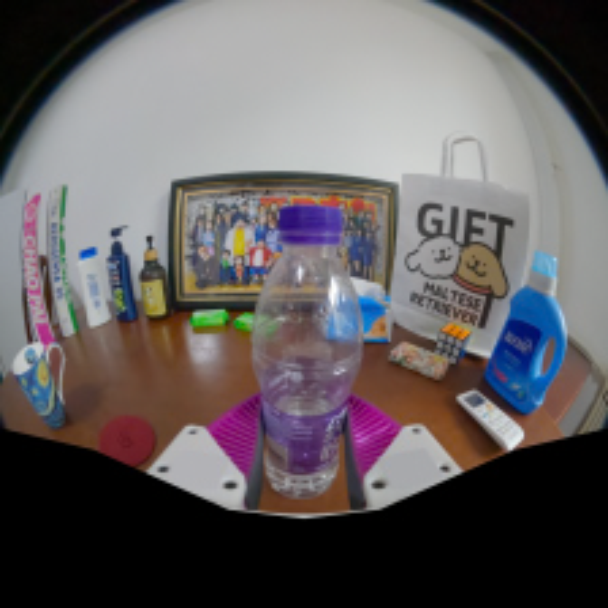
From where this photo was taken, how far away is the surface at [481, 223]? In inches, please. 13.1 inches
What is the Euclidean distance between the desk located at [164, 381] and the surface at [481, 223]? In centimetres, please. 61.3 centimetres
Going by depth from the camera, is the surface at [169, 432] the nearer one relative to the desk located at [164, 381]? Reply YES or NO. YES
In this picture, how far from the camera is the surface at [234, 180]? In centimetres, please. 51.4 centimetres
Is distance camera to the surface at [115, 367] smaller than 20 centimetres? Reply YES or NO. NO
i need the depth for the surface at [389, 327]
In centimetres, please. 44.6 centimetres
